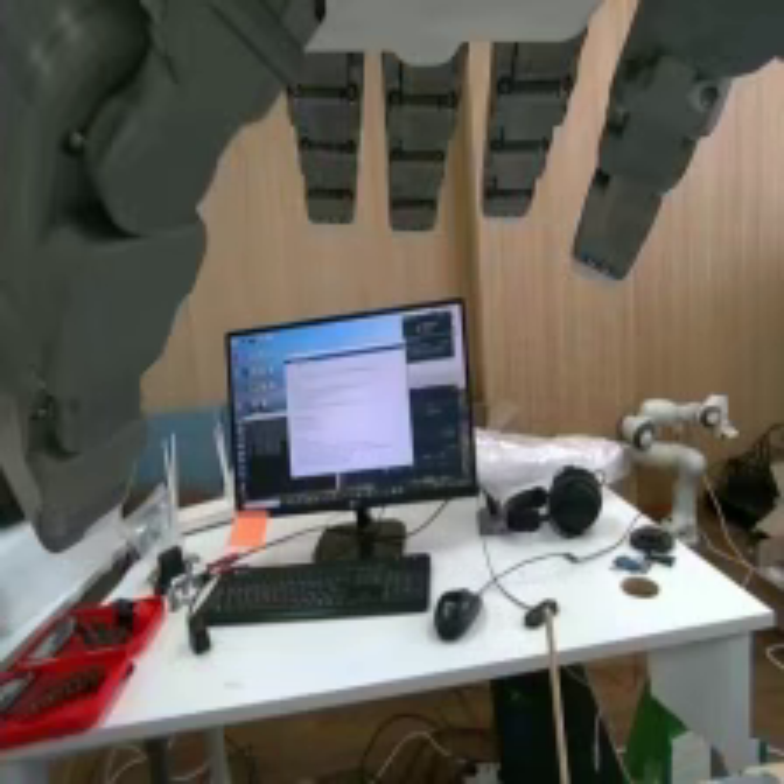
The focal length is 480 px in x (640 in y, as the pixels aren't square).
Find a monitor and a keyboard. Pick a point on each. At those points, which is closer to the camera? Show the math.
Monitor: pixel (362, 411), depth ~ 105.9 cm
Keyboard: pixel (386, 586), depth ~ 89.9 cm
Depths: 89.9 < 105.9
Answer: keyboard
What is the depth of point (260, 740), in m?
1.748
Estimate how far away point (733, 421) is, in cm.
280.0
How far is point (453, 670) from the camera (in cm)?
70.1
